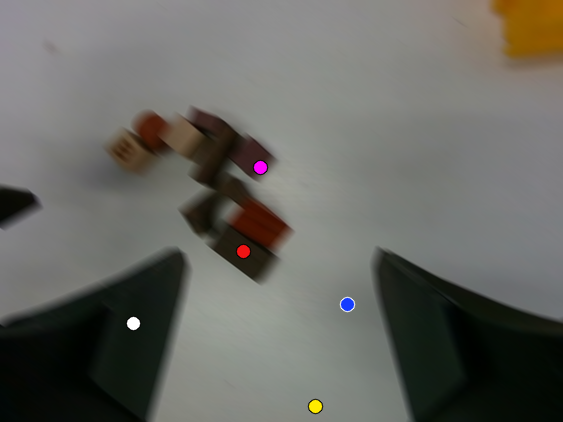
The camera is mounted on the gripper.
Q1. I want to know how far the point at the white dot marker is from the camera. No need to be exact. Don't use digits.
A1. ten centimetres

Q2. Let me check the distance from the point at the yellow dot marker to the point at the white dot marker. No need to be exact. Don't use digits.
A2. twenty-eight centimetres

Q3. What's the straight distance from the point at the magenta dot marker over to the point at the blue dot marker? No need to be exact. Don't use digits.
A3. fifteen centimetres

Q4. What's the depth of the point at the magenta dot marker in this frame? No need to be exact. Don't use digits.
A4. thirty-three centimetres

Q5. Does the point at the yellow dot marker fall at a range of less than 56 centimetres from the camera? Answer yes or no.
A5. yes

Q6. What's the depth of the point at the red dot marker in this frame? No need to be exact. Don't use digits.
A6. thirty-three centimetres

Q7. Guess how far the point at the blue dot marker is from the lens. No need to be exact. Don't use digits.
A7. thirty-two centimetres

